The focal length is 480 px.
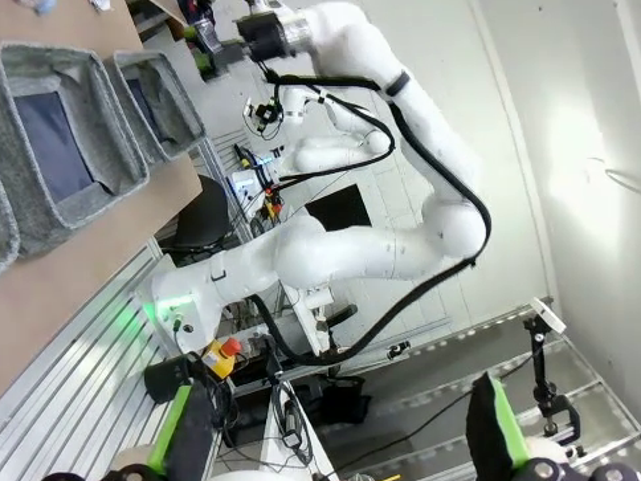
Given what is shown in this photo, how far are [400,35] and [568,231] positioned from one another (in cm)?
193.3

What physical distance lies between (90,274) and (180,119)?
1.717ft

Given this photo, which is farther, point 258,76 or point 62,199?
point 258,76

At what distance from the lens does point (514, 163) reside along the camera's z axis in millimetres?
3676

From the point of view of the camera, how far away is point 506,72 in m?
3.327

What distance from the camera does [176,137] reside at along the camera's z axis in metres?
1.018

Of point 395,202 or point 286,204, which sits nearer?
point 286,204

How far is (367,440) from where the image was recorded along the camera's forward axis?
3.551 meters

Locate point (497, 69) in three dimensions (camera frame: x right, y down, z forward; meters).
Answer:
(1.373, -1.339, 3.411)

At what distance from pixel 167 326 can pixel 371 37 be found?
0.711 metres

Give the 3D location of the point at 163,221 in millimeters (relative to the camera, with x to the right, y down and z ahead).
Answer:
(-296, -37, 876)

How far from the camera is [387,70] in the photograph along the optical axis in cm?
82.5

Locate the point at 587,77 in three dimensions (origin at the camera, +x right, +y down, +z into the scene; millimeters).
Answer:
(1465, -912, 2260)

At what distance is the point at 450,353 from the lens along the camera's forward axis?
4133 millimetres

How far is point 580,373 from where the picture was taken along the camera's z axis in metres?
3.366

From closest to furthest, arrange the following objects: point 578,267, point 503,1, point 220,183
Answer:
point 220,183
point 503,1
point 578,267

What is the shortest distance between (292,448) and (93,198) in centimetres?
84.9

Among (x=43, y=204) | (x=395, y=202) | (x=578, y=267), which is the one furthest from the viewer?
(x=395, y=202)

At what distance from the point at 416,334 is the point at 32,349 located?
397.6cm

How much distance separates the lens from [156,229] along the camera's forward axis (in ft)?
2.726

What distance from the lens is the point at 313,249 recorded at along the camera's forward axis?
921mm

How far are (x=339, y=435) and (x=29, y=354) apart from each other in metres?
3.673
